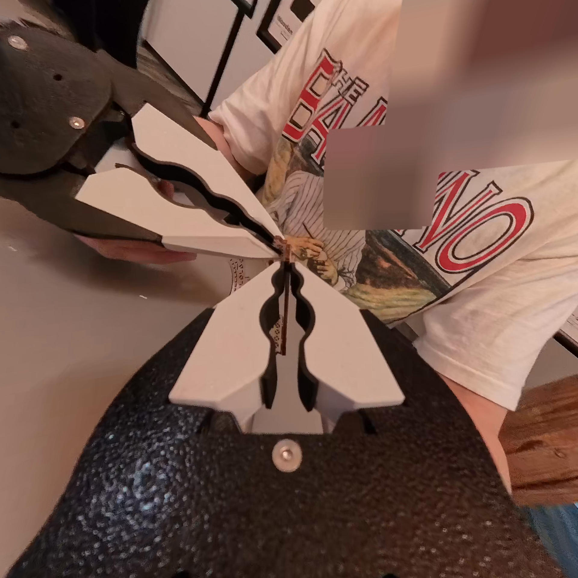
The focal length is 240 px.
Question: Who's farther from the camera here, pixel (531, 421) or pixel (492, 353)?
Options: pixel (492, 353) | pixel (531, 421)
Answer: pixel (531, 421)

Question: Pixel (234, 473) — depth?
Options: 7.3 cm | 4.7 cm | 11.2 cm
Answer: 4.7 cm

Question: Estimate how far from the lens pixel (454, 222) is.
Options: 15.8 cm | 27.1 cm
Answer: 27.1 cm

